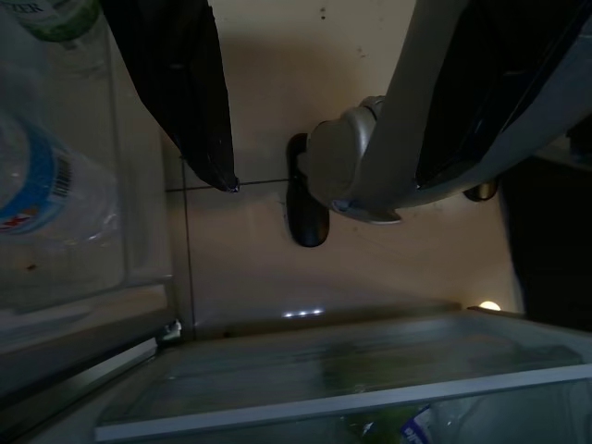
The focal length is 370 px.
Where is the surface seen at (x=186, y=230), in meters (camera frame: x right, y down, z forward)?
(-0.183, 0.000, 0.603)

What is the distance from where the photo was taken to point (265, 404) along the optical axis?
275 millimetres

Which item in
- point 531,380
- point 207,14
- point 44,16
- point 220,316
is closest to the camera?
point 207,14

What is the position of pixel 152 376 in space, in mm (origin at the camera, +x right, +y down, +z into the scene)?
(-161, 162, 403)

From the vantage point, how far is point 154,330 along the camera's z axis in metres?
0.470

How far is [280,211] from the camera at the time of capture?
620mm

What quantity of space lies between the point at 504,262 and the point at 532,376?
0.380m

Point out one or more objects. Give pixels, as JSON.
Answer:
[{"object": "water bottle", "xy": [46, 199]}]

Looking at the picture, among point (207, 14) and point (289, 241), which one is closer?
point (207, 14)

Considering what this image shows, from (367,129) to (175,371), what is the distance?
0.359 m

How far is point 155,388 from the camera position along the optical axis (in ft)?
1.223

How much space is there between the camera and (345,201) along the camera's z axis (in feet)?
1.023

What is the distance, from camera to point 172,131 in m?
0.084

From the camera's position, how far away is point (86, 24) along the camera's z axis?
0.751 ft

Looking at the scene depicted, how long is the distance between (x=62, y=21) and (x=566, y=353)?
474 millimetres

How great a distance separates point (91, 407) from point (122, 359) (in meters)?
0.098

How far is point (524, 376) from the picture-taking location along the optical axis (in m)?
0.302

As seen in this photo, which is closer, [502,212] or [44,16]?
[44,16]
